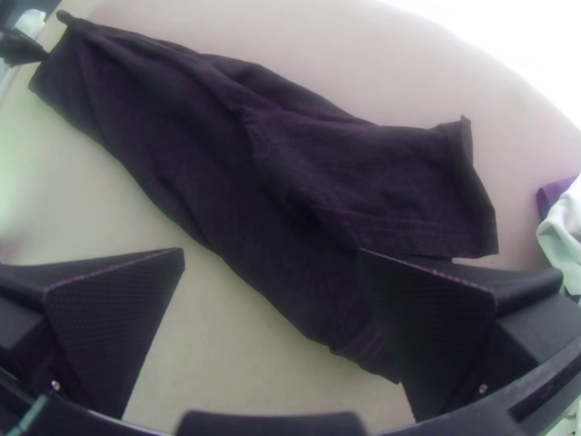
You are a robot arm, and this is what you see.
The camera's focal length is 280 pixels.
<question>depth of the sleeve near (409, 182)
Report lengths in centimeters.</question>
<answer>The sleeve near (409, 182) sits about 18.7 centimeters away.</answer>
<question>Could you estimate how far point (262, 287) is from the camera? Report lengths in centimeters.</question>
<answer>It's about 22.6 centimeters away.</answer>
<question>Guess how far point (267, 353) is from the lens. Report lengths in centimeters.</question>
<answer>Approximately 24.2 centimeters.</answer>
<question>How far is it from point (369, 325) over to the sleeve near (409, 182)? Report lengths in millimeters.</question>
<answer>108 millimeters</answer>
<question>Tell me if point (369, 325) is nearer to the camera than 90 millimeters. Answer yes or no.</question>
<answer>no</answer>
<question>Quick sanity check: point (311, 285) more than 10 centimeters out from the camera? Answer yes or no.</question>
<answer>yes</answer>
